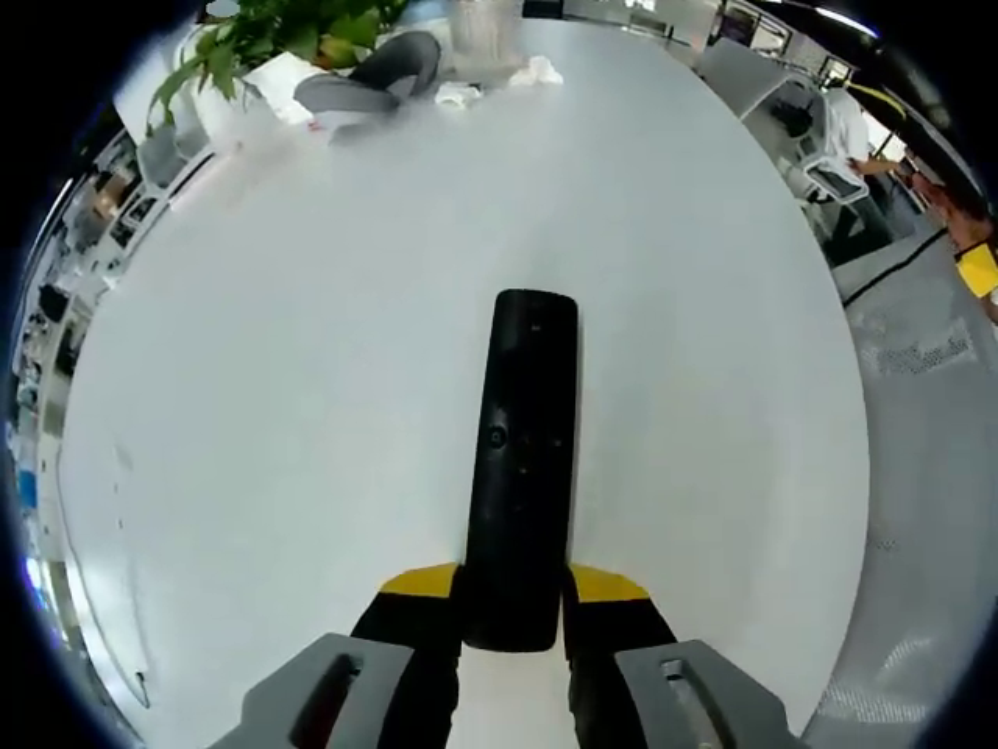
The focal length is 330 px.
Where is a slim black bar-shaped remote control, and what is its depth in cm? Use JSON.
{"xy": [510, 578], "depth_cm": 10.6}
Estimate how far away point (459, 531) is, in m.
0.129
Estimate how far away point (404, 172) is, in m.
0.189
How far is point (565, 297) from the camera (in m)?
0.141
